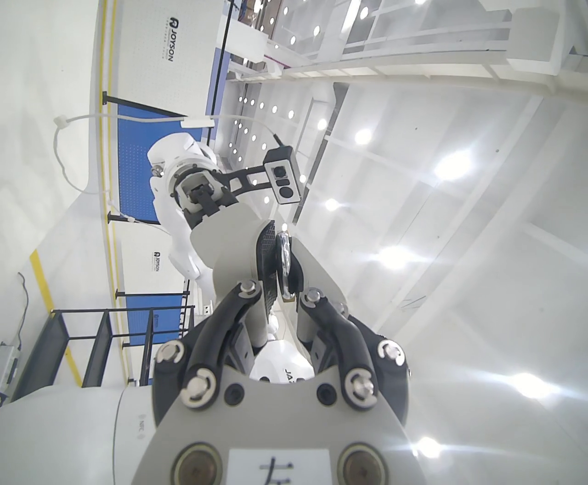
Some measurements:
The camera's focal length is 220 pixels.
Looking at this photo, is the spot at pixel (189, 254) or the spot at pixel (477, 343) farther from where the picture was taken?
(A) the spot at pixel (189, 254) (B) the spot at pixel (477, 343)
(B)

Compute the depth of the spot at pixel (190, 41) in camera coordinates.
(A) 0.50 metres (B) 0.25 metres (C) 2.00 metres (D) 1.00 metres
(C)

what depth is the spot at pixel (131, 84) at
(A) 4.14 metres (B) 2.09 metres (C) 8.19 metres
(B)

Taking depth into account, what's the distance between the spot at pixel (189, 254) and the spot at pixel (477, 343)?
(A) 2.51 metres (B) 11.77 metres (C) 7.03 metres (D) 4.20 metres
(D)

